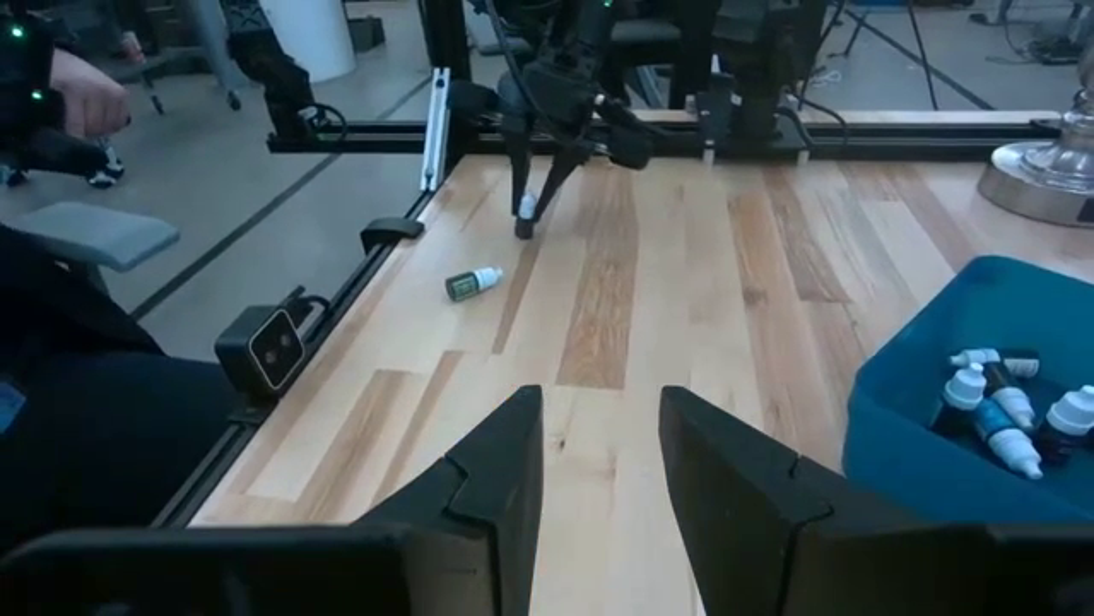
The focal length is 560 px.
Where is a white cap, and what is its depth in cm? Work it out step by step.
Location: (963, 392)
Edge pixels: (952, 405), (981, 371)
Span in the image = √((981 - 952)² + (405 - 371)²) = 45 px
Actual span ≈ 2.4 cm
Distance from the camera = focal length · actual span / span in the image = 560 · 2.4 / 45 = 29.9 cm
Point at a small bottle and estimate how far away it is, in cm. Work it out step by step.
Location: (465, 284)
Edge pixels: (447, 292), (502, 273)
Span in the image = √((502 - 447)² + (292 - 273)²) = 58 px
Actual span ≈ 5.0 cm
Distance from the camera = focal length · actual span / span in the image = 560 · 5.0 / 58 = 48.3 cm
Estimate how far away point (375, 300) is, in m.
0.471
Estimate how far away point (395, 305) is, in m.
0.465
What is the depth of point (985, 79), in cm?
328.9
